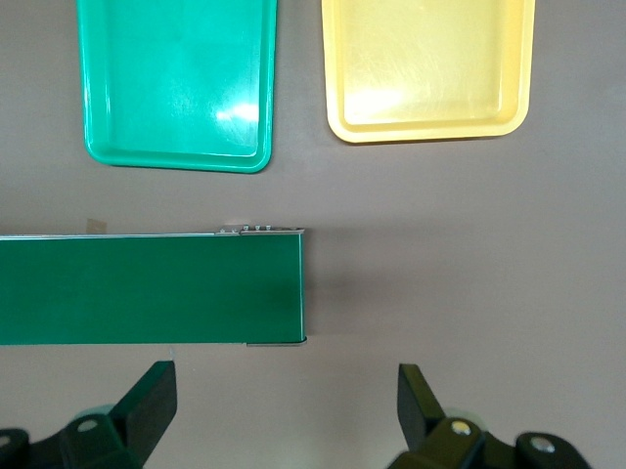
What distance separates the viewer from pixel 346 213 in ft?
1.809

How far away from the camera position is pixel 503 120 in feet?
1.670

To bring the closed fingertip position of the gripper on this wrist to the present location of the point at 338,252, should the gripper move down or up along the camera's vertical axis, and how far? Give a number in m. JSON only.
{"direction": "up", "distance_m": 0.035}

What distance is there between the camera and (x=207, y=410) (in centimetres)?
61.7

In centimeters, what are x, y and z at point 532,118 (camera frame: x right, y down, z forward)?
(30.3, -16.4, 52.4)

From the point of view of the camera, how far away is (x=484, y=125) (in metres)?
0.511

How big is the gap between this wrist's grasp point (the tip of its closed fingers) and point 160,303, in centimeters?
39.3

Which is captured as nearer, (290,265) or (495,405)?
(290,265)

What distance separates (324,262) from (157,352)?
0.988 ft

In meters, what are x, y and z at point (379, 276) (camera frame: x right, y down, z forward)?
(0.095, 0.060, 0.569)

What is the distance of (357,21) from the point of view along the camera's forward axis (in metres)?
0.500

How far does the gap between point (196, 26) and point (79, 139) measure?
228 millimetres

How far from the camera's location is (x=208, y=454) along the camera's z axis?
633 millimetres

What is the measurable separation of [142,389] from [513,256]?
1.843 feet

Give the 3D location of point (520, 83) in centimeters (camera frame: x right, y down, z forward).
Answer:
(27.0, -20.1, 49.3)

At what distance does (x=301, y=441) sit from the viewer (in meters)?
0.626

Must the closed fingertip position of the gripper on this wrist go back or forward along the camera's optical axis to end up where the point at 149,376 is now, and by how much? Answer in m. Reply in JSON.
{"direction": "back", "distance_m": 0.029}

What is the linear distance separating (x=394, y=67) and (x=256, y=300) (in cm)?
36.5

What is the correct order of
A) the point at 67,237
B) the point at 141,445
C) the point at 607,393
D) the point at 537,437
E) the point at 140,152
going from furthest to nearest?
the point at 607,393
the point at 140,152
the point at 67,237
the point at 141,445
the point at 537,437

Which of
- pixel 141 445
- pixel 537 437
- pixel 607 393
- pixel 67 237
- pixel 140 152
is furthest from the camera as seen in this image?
pixel 607 393

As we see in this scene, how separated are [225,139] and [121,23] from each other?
202 millimetres

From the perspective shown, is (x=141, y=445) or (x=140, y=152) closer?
(x=141, y=445)

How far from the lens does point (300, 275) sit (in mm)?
502

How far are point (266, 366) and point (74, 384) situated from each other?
0.314m

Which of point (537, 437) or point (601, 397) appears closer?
point (537, 437)

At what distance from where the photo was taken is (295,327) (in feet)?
1.684

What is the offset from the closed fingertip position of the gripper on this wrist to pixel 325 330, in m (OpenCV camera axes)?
(0.026, 0.087, 0.423)
